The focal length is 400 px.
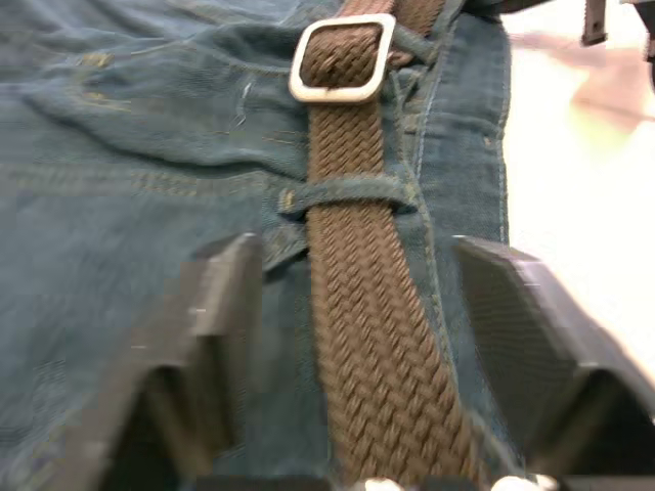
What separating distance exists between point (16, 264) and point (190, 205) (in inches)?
2.32

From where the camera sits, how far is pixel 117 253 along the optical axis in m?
0.139

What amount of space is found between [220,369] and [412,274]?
86 mm

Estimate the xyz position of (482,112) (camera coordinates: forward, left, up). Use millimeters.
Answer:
(180, -70, 59)

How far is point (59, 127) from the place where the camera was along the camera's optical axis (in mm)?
166

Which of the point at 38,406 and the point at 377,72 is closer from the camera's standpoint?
the point at 38,406

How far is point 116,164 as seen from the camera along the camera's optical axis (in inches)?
6.21

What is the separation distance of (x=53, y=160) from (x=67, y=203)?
2.3cm

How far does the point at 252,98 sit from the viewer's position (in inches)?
7.14

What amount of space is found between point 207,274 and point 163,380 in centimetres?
2.0

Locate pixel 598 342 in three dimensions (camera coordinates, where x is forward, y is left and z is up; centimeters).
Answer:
(5.9, -4.1, -1.5)

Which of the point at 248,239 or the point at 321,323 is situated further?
the point at 321,323

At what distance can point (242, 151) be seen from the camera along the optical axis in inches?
6.27

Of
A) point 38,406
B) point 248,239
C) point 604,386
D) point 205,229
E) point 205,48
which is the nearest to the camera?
point 604,386

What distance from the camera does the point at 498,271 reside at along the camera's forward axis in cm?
7.7

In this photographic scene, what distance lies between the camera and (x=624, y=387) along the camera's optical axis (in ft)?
0.179

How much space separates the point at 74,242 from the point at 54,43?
0.417 ft

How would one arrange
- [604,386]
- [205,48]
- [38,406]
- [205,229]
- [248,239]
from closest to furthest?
1. [604,386]
2. [248,239]
3. [38,406]
4. [205,229]
5. [205,48]

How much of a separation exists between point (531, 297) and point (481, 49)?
19.0 cm

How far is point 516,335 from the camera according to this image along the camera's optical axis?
7.1 cm

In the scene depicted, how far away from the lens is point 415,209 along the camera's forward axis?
143mm

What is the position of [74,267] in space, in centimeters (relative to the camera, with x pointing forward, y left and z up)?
(13.4, 8.4, -0.8)

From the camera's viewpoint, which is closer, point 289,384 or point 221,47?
point 289,384
